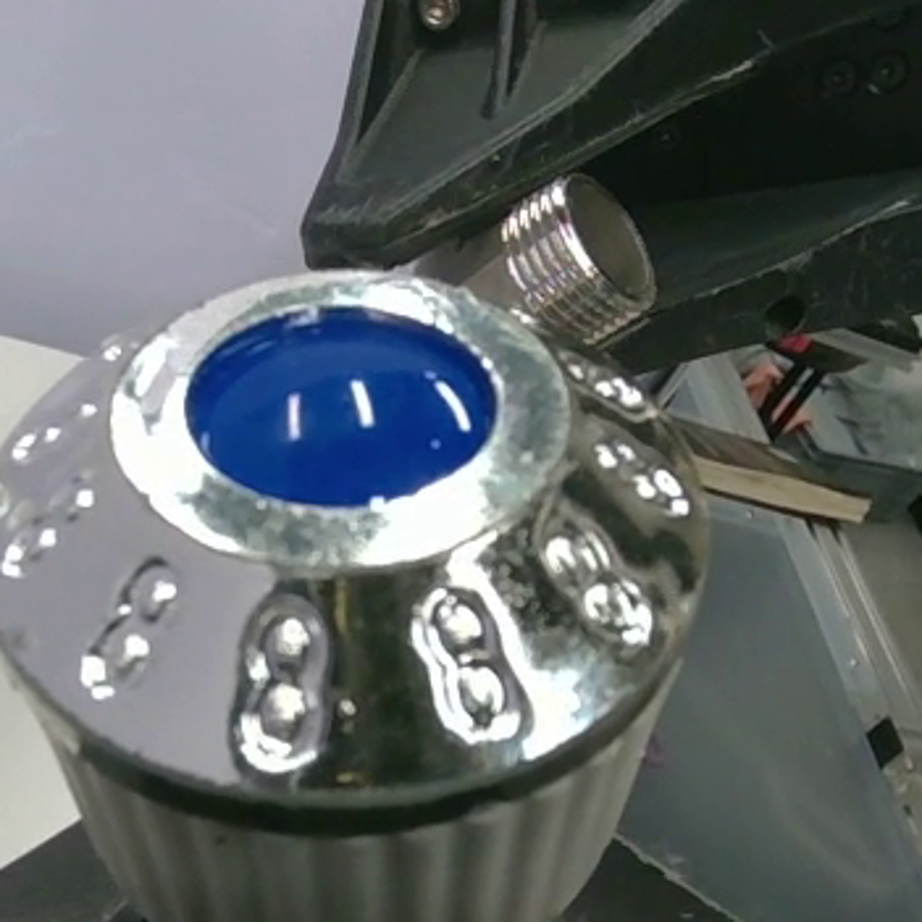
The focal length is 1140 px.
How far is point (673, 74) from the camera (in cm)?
16.5
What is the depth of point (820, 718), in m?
0.88
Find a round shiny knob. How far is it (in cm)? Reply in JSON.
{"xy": [345, 613], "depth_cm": 5.4}
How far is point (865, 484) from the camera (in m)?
2.80
